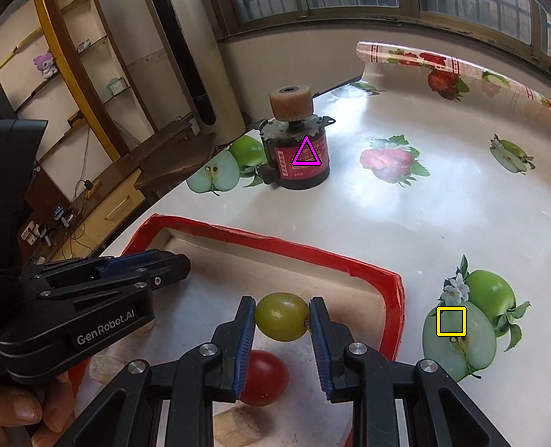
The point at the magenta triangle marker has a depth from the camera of 0.195m.
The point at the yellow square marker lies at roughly 0.115m from the camera.
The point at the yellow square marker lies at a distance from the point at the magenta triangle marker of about 0.171m.
